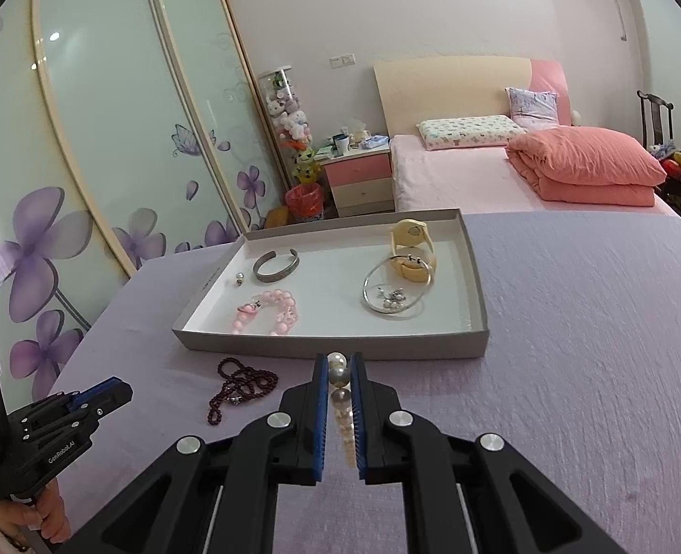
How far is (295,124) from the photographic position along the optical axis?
6.127 feet

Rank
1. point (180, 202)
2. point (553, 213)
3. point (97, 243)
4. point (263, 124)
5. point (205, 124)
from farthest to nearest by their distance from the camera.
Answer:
1. point (263, 124)
2. point (205, 124)
3. point (180, 202)
4. point (97, 243)
5. point (553, 213)

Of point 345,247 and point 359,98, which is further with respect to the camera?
point 359,98

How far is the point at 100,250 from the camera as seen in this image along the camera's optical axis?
73.2 centimetres

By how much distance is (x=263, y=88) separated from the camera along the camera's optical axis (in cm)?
177.4

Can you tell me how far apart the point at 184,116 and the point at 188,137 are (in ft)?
0.41

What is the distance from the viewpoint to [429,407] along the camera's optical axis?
0.20 metres

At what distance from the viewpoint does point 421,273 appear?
0.985ft

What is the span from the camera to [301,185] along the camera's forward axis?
2.10 meters

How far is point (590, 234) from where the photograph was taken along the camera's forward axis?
297 millimetres

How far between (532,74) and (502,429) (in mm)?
2399

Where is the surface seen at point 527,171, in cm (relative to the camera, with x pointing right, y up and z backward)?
(84.9, 48.8, -108.7)

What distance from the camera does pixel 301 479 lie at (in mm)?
61

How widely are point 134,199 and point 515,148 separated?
172.6 cm

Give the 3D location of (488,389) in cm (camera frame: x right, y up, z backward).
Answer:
(11.6, -8.6, -19.8)

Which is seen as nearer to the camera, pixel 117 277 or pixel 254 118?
pixel 117 277

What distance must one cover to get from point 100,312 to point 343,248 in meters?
0.86

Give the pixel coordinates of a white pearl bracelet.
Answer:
(340, 397)
